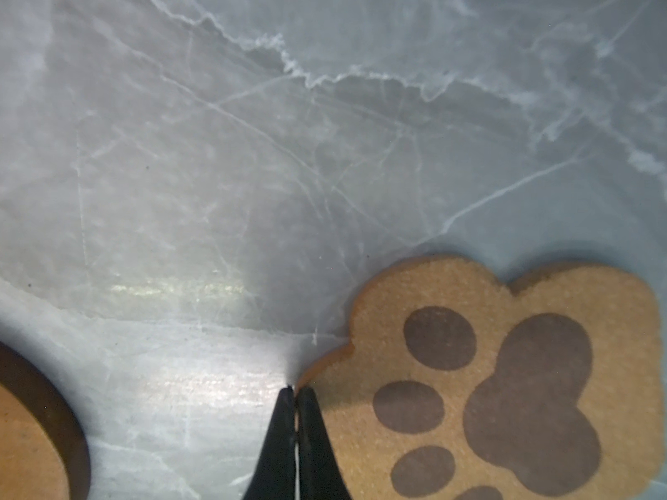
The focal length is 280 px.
the spot at pixel (465, 148) camera distance:
8.9 cm
estimated 3D distance, the spot at pixel (11, 93) to the spot at pixel (589, 281):
18.8 cm
the spot at pixel (402, 214) z-depth:
9.3 cm
the spot at pixel (598, 101) depth:
8.9 cm
the spot at pixel (266, 119) camera depth:
8.3 cm
distance from the spot at pixel (598, 101) to the spot at pixel (402, 214):
6.1 cm
distance from camera to the spot at pixel (174, 291):
9.2 cm
